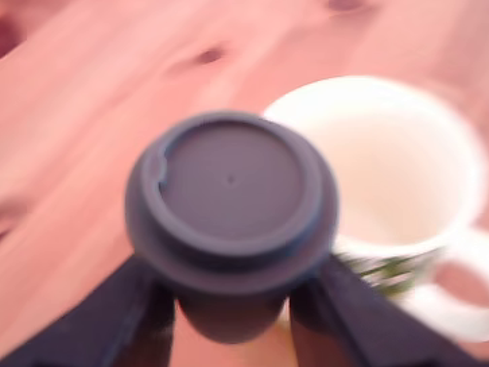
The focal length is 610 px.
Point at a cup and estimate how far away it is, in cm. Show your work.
Pixel: (407, 159)
Endpoints: (346, 77), (481, 341)
Span in the image = √((481 - 346)² + (341 - 77)²) = 297 px
True span ≈ 11.0 cm
Depth = focal length · true span / span in the image = 610 · 11.0 / 297 = 22.6 cm
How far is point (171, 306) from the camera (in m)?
0.112
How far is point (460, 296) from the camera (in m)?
0.268
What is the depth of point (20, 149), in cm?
32.5
